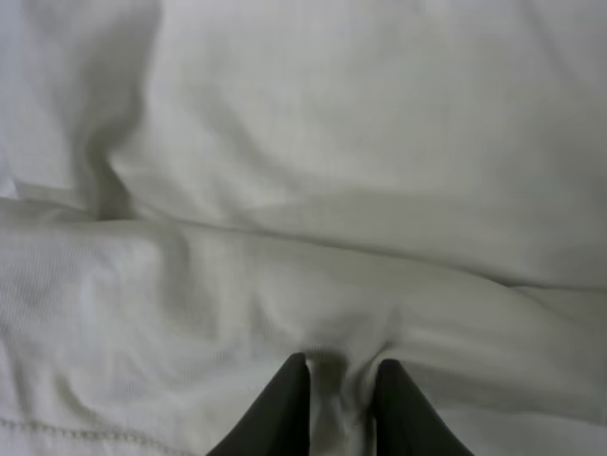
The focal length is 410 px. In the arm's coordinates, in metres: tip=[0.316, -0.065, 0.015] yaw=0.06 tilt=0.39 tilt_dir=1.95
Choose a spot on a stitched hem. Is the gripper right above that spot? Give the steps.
Stitched hem: at (32, 426)
Where the gripper would land: (347, 356)
Error right in the picture: about -0.094 m
Error up in the picture: about -0.026 m
Picture right, in the arm's axes = (cos(yaw), sin(yaw)) = (cos(0.06), sin(0.06)) = (0.998, 0.060)
Picture up, in the arm's axes = (-sin(yaw), cos(yaw)) = (-0.060, 0.998)
Move = error right * picture right + error up * picture up = -0.094 * (0.998, 0.060) + (-0.026) * (-0.060, 0.998) = (-0.092, -0.032) m
New position = tip + move = (0.316, -0.065) + (-0.092, -0.032) = (0.224, -0.097) m
Distance to move = sqrt((-0.092)^2 + (-0.032)^2) = 0.097 m
Lined up (within 0.02 m)? 0.097 >= 0.02, so no
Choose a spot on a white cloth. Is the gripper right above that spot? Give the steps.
White cloth: at (425, 183)
Where the gripper would land: (347, 356)
Error right in the picture: about 0.020 m
Error up in the picture: about 0.045 m
Picture right, in the arm's axes = (cos(yaw), sin(yaw)) = (cos(0.06), sin(0.06)) = (0.998, 0.060)
Picture up, in the arm's axes = (-sin(yaw), cos(yaw)) = (-0.060, 0.998)
Move = error right * picture right + error up * picture up = 0.020 * (0.998, 0.060) + 0.045 * (-0.060, 0.998) = (0.017, 0.046) m
New position = tip + move = (0.316, -0.065) + (0.017, 0.046) = (0.333, -0.019) m
Distance to move = sqrt(0.017^2 + 0.046^2) = 0.049 m
Lined up (within 0.02 m)? 0.049 >= 0.02, so no
